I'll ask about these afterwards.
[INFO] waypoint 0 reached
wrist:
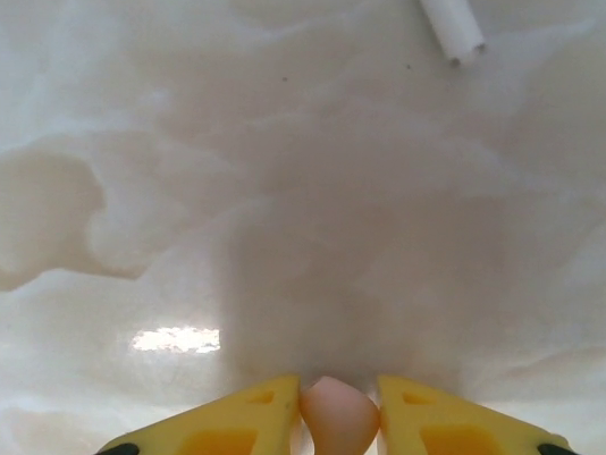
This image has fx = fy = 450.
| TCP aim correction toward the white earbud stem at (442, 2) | 1.6 centimetres to the right, 7.4 centimetres up |
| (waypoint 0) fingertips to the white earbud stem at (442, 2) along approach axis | 0.9 centimetres |
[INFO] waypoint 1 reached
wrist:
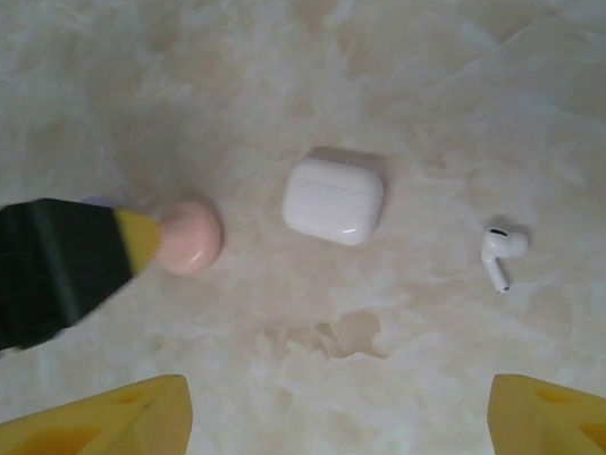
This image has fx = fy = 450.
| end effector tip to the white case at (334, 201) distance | 16.4 centimetres |
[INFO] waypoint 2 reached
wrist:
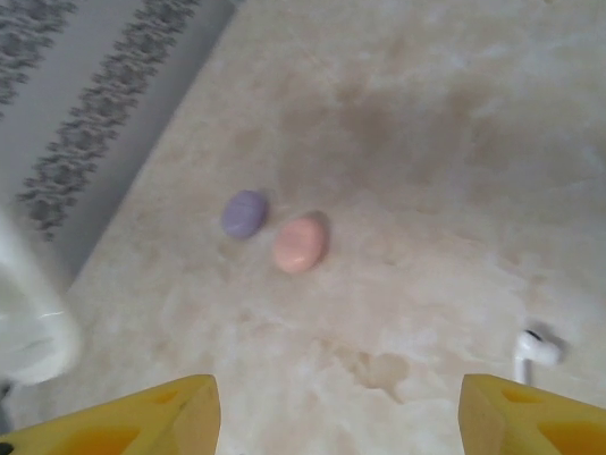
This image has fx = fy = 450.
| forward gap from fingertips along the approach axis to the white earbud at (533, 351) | 11.1 centimetres |
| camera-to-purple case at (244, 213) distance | 42.2 centimetres |
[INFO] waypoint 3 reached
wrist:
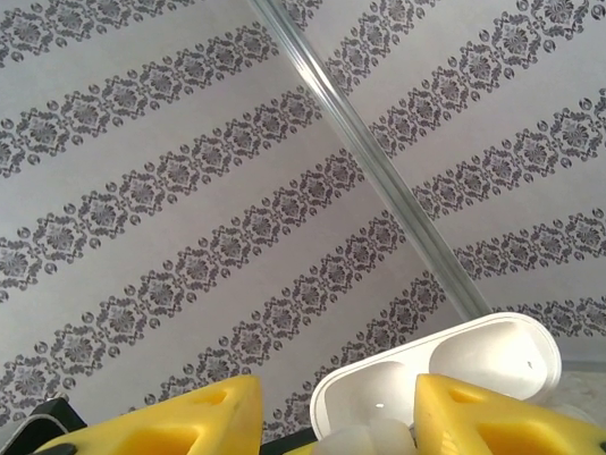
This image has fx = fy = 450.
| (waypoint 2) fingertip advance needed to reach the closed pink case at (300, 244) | 24.9 centimetres |
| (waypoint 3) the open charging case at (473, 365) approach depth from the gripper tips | 0.9 centimetres |
